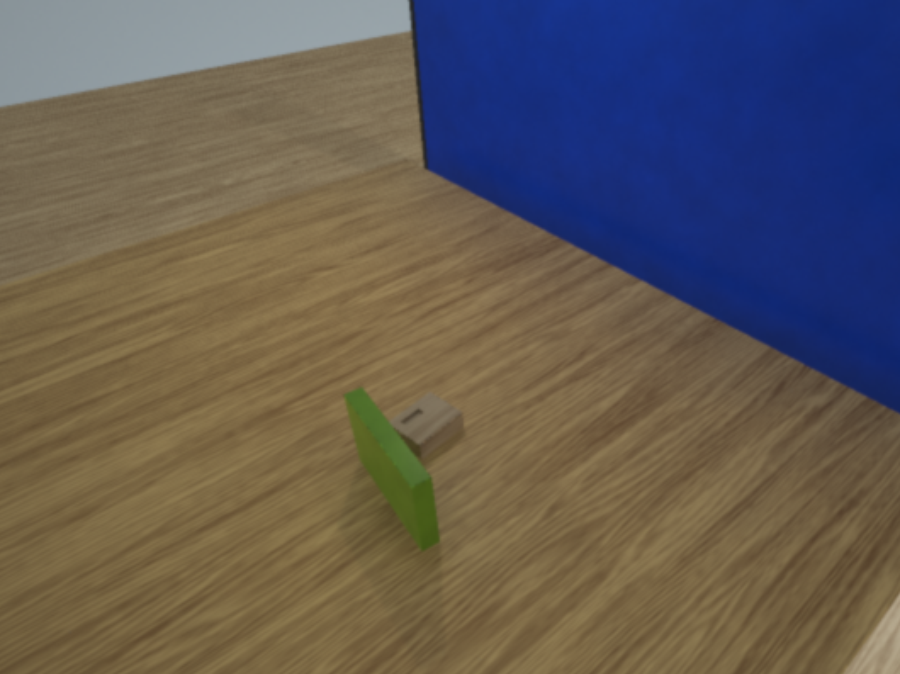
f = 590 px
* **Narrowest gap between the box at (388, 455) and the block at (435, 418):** 25 millimeters
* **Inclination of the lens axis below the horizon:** 37°
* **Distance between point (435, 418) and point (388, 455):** 147 millimeters
